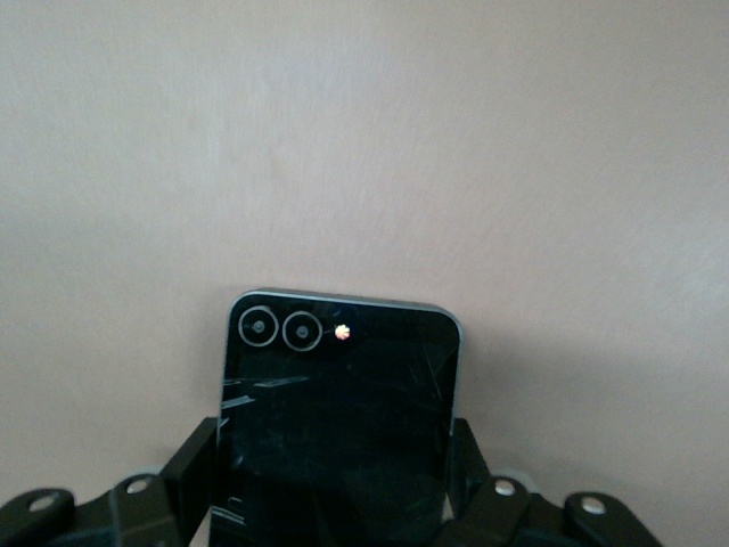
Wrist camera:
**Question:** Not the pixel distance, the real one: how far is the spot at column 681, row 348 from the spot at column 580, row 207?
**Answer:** About 61 millimetres apart.

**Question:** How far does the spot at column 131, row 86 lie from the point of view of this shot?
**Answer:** 155 millimetres.

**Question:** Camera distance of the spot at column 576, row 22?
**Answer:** 152 millimetres from the camera.

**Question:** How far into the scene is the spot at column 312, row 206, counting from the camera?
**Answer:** That's 155 millimetres.

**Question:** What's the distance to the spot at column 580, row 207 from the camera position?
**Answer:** 154 millimetres.

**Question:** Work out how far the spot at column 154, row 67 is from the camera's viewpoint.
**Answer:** Roughly 155 millimetres from the viewpoint.

